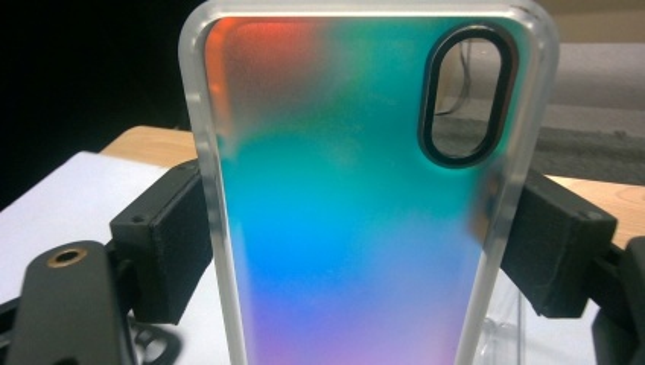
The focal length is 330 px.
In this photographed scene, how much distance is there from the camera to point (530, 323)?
9.34 inches

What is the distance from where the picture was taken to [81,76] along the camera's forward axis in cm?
106.8

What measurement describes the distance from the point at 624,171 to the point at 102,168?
61.11 inches

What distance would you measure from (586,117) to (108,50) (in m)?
1.839

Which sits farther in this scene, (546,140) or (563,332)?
(546,140)

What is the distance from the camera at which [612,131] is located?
1291 mm

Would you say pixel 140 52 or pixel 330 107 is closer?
pixel 330 107

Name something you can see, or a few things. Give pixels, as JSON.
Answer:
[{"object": "upright iridescent translucent phone case", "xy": [350, 198]}]

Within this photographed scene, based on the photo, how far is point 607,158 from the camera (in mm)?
1212

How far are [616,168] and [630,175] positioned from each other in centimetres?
4.7

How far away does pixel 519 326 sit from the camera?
237 millimetres

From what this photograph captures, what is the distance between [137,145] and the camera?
0.577 metres

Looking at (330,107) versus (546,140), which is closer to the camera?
(330,107)

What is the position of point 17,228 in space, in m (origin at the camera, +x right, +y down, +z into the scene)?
(-0.414, 0.064, 0.446)

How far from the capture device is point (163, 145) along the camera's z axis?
0.564 m

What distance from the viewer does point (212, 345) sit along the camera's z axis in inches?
10.99

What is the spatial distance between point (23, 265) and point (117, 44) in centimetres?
101.1

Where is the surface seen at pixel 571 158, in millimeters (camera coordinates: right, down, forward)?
(950, -89, 1250)
